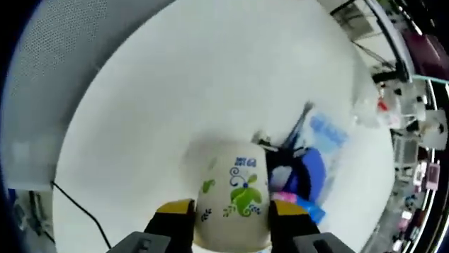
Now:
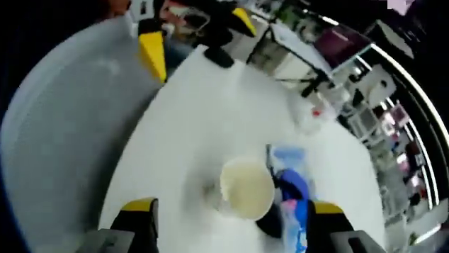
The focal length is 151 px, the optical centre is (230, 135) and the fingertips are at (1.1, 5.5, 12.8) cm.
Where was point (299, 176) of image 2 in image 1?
[323, 165]
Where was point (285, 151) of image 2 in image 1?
[326, 124]
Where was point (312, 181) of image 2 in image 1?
[333, 179]
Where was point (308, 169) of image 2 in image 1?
[338, 162]
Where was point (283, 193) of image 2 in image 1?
[290, 177]
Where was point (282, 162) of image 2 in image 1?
[314, 137]
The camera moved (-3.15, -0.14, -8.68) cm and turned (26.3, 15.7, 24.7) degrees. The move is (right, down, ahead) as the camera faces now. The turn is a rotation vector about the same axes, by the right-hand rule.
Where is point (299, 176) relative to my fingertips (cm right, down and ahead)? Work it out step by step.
Same point in image 1: (323, 165)
Lens distortion: too large to triangulate
Estimated depth ≈ 29.0 cm
Right of the camera ≈ 14.8 cm
Down from the camera ≈ 8.7 cm
Offset = (right, down, depth) − fingertips = (14.8, 8.7, 29.0) − (1.1, 5.5, 12.8) = (13.7, 3.2, 16.2) cm
If I closed now, would that point be between the fingertips? no
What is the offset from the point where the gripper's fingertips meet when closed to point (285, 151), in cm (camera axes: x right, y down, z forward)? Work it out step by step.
Same point in image 1: (326, 124)
Lens distortion: too large to triangulate
Estimated depth ≈ 31.0 cm
Right of the camera ≈ 11.8 cm
Down from the camera ≈ 3.4 cm
Offset = (right, down, depth) − fingertips = (11.8, 3.4, 31.0) − (1.1, 5.5, 12.8) = (10.7, -2.1, 18.2) cm
If I closed now, would that point be between the fingertips? no
